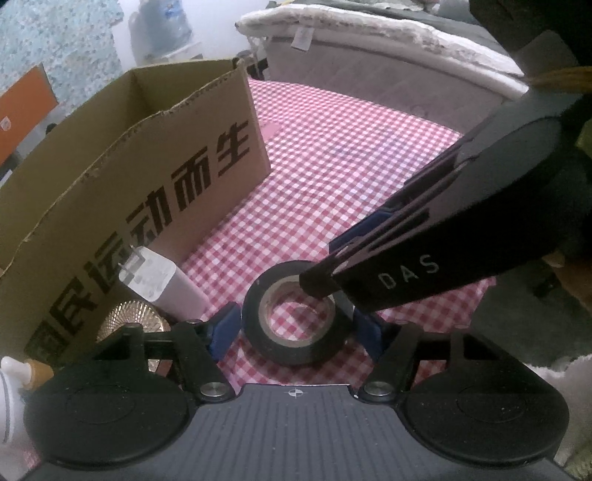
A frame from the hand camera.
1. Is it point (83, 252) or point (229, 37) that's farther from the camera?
point (229, 37)
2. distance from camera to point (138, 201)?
0.142m
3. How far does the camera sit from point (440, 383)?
0.059m
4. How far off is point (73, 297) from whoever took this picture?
0.124m
